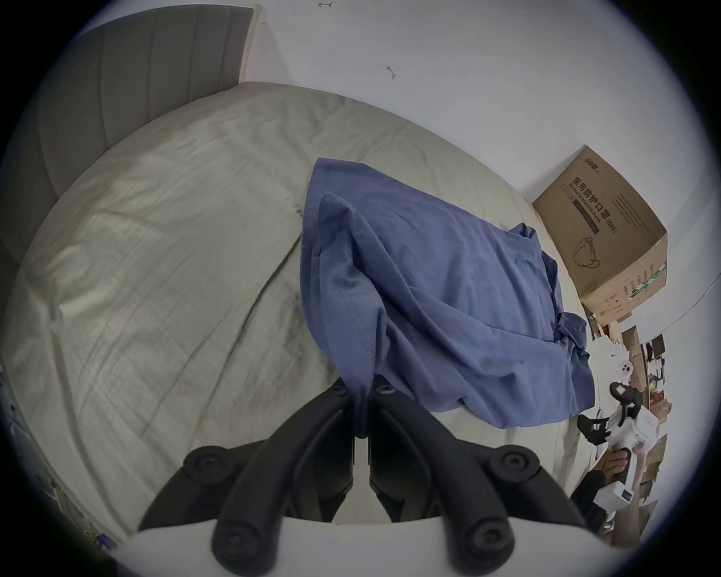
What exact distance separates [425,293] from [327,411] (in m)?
0.153

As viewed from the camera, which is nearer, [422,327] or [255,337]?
[255,337]

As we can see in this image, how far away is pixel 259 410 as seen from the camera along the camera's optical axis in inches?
4.83

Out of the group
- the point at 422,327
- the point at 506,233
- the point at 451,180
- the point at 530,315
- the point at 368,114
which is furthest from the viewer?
the point at 368,114

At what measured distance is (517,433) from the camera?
0.179 meters

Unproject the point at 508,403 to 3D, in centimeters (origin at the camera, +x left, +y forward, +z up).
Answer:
(-16.7, 18.0, -12.8)

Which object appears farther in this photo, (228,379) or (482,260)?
(482,260)

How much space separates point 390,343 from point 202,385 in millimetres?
146

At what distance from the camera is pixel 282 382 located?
13.8 centimetres

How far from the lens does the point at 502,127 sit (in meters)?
0.591

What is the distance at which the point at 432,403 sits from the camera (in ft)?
0.511

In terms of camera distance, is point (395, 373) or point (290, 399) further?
point (395, 373)

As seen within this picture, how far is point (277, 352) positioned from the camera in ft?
0.483

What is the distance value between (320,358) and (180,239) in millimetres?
177

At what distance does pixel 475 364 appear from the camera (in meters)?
0.184

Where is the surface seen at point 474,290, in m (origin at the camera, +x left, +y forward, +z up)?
(-0.146, 0.248, -0.001)

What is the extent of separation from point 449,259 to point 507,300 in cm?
12.0

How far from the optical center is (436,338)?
0.183 meters

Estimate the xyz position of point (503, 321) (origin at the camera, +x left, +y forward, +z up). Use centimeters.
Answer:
(-19.1, 24.2, -4.3)

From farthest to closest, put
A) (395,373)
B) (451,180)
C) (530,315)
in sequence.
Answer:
1. (451,180)
2. (530,315)
3. (395,373)

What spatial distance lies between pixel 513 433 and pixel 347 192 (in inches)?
14.63

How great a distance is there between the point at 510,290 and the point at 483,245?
0.087 metres

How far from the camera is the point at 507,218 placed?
1.543 ft
